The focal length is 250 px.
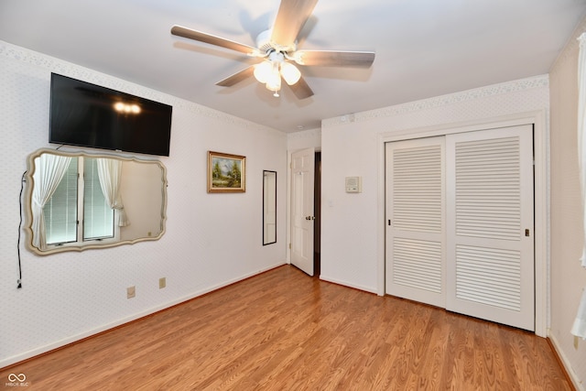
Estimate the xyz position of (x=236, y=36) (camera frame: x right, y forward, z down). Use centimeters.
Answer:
(-40, 177, -114)

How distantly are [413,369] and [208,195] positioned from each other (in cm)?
283

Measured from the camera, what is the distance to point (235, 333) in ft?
7.79

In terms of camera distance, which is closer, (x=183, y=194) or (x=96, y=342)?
(x=96, y=342)

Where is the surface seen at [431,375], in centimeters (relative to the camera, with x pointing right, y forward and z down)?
(103, 184, 134)

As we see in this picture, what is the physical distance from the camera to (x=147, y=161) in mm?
2689

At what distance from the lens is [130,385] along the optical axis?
1.75 m

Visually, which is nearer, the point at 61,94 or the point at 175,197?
the point at 61,94

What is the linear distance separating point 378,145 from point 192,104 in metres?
2.42

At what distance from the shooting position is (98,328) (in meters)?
2.34

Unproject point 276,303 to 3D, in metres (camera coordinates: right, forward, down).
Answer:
(-0.19, 3.00, 1.31)

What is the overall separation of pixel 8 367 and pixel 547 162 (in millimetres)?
4821

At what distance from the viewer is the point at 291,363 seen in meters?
1.98

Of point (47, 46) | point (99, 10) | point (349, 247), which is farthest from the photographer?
point (349, 247)

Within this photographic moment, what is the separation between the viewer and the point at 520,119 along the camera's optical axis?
241 cm

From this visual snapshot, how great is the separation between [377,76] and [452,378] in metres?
2.55

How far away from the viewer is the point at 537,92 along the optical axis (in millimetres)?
2352

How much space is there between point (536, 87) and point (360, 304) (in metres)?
2.85

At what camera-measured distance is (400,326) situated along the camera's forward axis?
98.7 inches

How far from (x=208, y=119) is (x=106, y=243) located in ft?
6.04

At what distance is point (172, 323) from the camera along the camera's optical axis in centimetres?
257

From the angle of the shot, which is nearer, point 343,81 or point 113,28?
point 113,28

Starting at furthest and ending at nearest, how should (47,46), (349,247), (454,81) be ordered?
1. (349,247)
2. (454,81)
3. (47,46)
